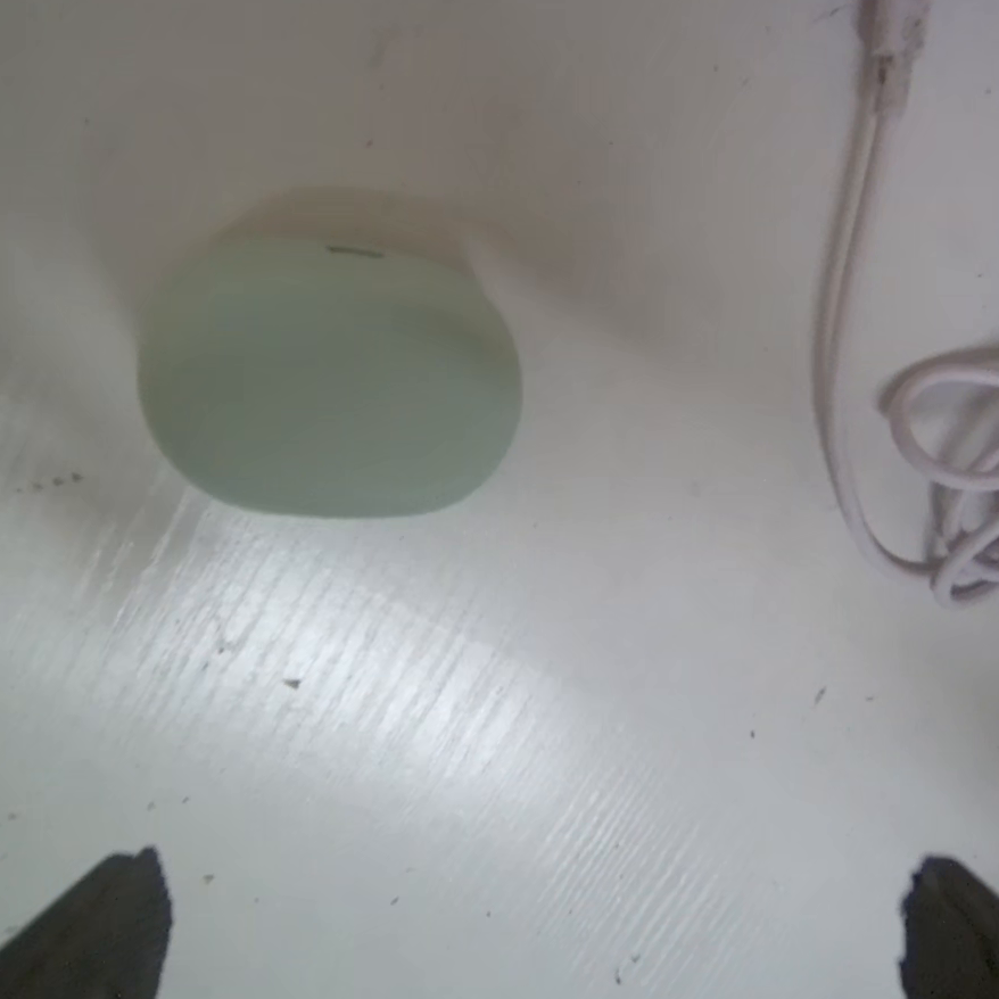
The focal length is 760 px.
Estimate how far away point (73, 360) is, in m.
0.123
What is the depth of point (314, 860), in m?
0.164
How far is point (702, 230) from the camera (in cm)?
15.2
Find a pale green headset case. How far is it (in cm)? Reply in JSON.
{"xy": [327, 363], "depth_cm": 11.0}
